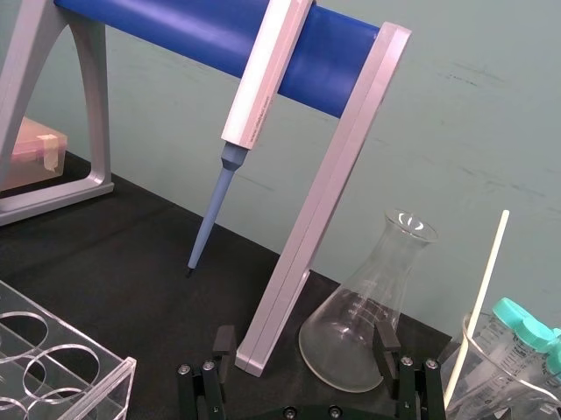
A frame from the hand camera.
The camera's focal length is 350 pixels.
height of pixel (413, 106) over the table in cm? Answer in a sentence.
Its height is 21.3 cm.
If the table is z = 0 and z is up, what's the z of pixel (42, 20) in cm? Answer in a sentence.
It's 19.0 cm up.
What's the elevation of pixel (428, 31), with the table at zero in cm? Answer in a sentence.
Its height is 32.7 cm.
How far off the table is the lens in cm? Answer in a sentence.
The camera is at 23.7 cm.
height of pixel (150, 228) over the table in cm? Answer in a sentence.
Its height is 0.0 cm.
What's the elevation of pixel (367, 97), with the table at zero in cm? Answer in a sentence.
Its height is 22.3 cm.
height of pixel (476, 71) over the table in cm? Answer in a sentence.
It's 29.7 cm up.
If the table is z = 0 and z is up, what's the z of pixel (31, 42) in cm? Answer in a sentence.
It's 17.2 cm up.
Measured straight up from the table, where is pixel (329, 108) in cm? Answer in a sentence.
Its height is 20.6 cm.
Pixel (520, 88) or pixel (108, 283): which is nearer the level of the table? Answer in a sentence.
Pixel (108, 283) is lower.
